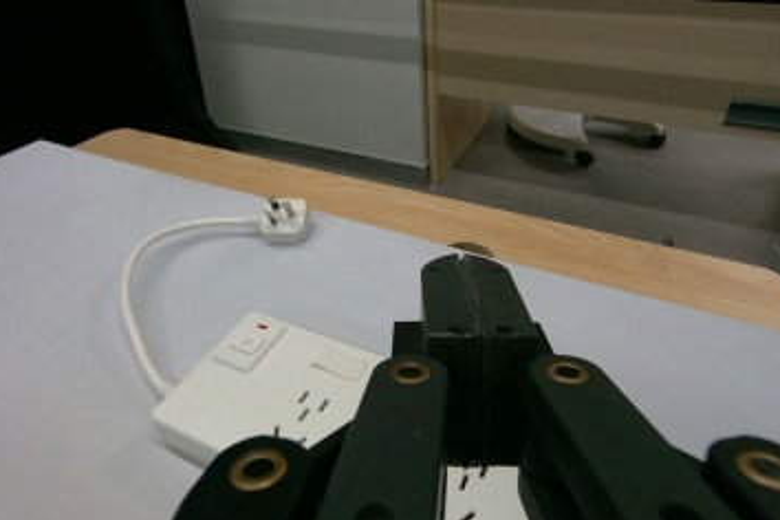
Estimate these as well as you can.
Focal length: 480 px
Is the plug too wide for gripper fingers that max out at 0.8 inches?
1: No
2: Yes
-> 2
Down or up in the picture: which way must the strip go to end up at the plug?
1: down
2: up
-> 2
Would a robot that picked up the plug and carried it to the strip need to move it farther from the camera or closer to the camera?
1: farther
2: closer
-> 2
